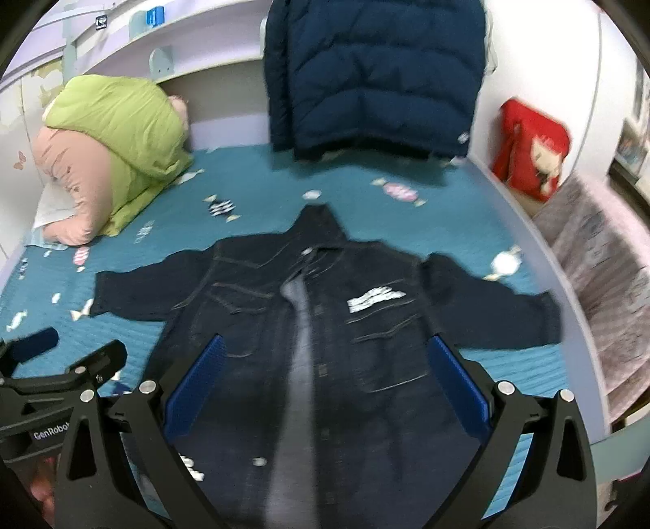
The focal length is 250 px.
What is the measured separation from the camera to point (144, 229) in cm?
59.4

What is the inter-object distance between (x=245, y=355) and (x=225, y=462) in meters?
0.178

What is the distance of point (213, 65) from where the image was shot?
23.45 inches

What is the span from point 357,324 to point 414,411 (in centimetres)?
17.0

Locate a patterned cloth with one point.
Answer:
[601, 292]

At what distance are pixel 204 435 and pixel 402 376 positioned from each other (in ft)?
1.001

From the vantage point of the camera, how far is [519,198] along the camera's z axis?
2.505ft

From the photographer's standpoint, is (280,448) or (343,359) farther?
(343,359)

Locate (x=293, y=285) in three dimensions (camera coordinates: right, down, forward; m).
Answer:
(-0.057, 0.037, 0.456)

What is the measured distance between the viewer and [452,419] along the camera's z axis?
275 millimetres

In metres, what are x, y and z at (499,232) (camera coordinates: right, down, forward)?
(0.478, -0.091, 0.565)

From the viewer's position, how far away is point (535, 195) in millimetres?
747

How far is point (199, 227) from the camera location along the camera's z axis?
1.946ft

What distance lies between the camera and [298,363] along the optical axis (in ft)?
1.187

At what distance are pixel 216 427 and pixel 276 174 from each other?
71.4 cm

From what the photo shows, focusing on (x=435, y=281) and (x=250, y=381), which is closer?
(x=250, y=381)

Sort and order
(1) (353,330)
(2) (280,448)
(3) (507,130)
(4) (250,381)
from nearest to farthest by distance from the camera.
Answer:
1. (2) (280,448)
2. (4) (250,381)
3. (1) (353,330)
4. (3) (507,130)

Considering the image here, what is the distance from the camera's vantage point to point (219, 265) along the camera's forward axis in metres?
0.492
